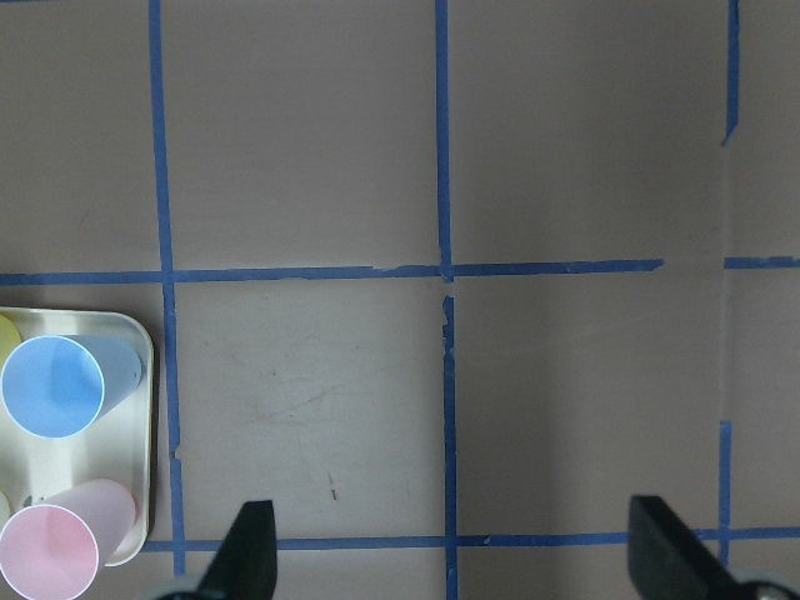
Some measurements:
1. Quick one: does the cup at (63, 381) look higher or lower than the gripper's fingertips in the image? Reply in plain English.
In the image, the cup at (63, 381) appears higher than the gripper's fingertips.
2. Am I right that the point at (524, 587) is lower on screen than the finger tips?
Yes.
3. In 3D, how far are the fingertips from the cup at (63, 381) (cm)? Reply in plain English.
Something like 42.8 centimetres.
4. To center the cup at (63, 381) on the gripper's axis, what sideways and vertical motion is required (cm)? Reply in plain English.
The gripper should go 29.3 centimetres to the left and 4.3 centimetres down.
